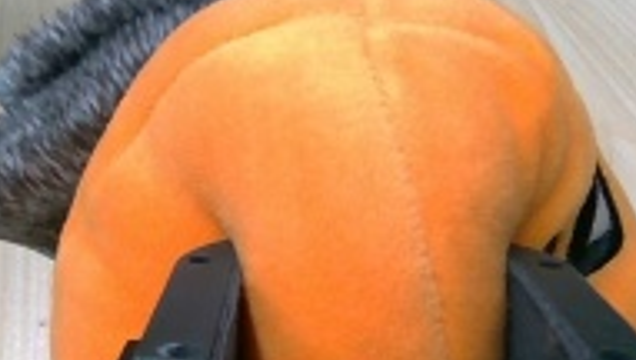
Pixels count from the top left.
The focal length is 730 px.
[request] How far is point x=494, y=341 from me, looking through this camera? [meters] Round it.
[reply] Approximately 0.08 m.
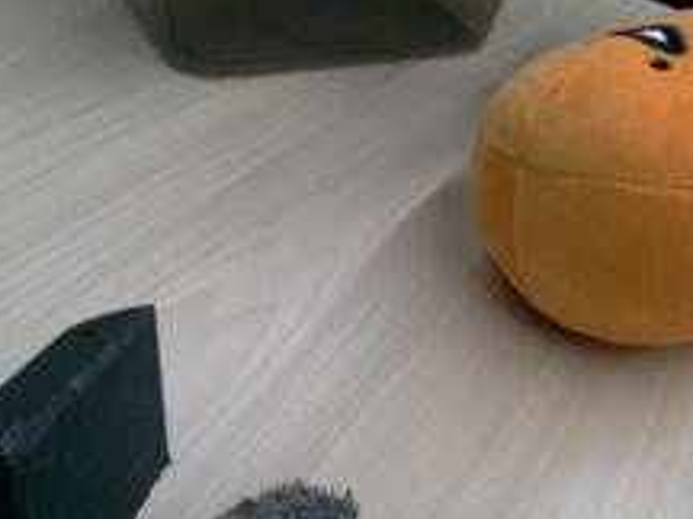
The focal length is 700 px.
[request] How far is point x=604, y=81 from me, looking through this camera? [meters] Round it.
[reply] Approximately 0.20 m.
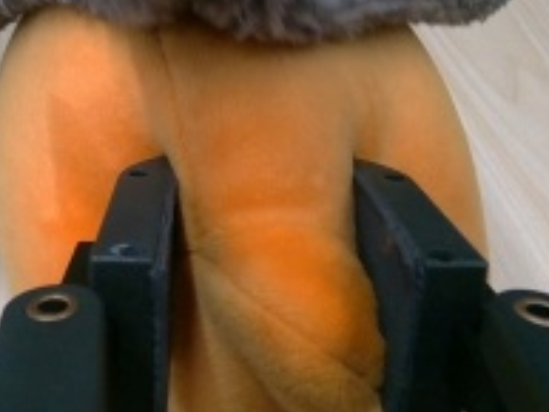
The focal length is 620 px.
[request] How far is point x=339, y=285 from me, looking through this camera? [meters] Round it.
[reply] Approximately 0.09 m.
